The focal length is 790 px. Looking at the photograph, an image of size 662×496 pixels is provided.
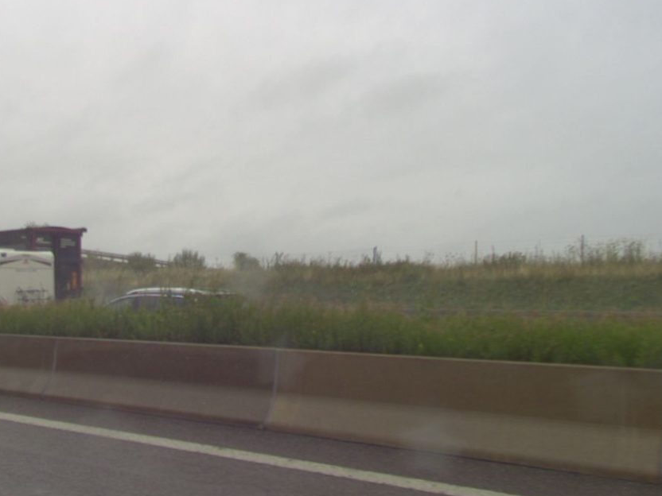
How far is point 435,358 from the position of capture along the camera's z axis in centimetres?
768

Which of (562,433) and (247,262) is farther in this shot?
(247,262)

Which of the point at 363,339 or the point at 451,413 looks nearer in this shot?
the point at 451,413

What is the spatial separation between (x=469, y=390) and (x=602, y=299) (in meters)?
22.4

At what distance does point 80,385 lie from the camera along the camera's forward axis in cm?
964

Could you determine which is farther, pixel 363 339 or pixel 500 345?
pixel 363 339

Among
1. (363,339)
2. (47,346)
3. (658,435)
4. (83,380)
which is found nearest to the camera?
(658,435)

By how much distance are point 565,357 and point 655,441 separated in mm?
1190

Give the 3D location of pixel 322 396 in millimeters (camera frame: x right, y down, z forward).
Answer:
(-101, 1423, 7921)

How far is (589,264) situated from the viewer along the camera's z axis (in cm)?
3159

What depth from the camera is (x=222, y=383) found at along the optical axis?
860 centimetres

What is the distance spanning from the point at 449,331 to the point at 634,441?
2.21 metres

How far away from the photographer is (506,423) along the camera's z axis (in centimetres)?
703

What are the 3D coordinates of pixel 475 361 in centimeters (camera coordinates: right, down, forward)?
(126, 101, 757)

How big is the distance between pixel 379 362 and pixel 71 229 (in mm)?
21445

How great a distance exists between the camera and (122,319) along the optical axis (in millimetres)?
10302

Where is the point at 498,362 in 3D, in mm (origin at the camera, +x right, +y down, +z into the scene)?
(1448, 1006, 7496)

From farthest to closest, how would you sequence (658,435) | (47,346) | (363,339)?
1. (47,346)
2. (363,339)
3. (658,435)

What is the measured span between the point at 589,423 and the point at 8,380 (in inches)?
290

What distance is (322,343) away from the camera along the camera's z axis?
8450mm

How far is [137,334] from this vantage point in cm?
1022

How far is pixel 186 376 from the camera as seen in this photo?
885cm

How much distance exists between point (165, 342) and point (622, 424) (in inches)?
215
